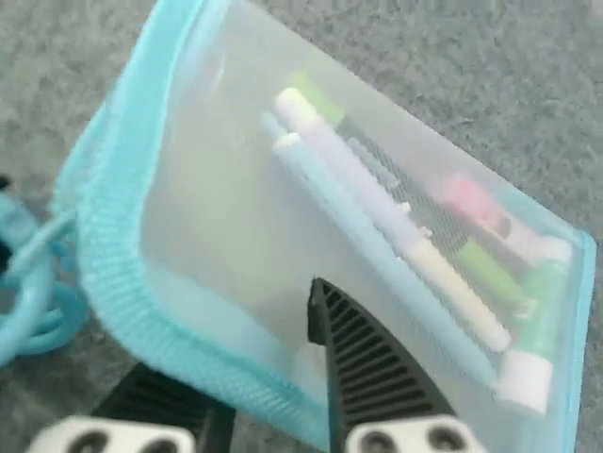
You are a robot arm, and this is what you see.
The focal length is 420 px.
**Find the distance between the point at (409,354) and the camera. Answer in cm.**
About 9.4cm.

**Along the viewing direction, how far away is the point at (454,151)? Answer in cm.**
About 22.7cm.

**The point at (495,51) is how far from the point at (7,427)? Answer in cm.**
About 30.6cm.

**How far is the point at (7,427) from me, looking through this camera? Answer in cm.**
About 13.2cm.

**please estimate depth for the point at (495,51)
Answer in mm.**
About 269mm.

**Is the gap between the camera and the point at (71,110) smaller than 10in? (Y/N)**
Y.

